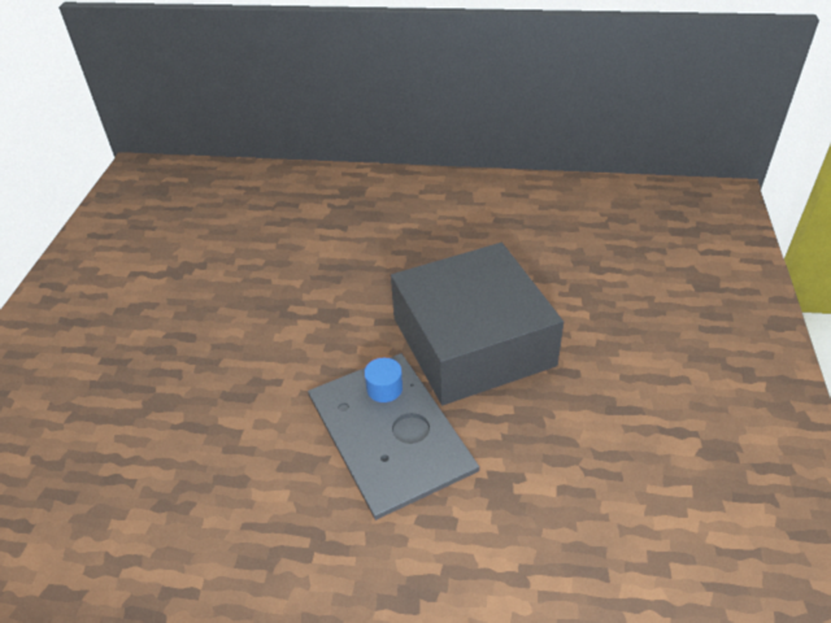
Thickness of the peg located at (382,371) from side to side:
42mm
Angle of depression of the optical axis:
44°
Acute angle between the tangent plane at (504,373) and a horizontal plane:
90°
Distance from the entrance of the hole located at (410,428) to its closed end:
8mm
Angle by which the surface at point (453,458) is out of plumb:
90°
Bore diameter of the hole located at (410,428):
42mm
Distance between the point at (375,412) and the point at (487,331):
156mm
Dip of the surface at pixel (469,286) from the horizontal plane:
0°
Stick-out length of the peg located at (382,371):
29mm
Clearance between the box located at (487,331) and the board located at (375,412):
7mm
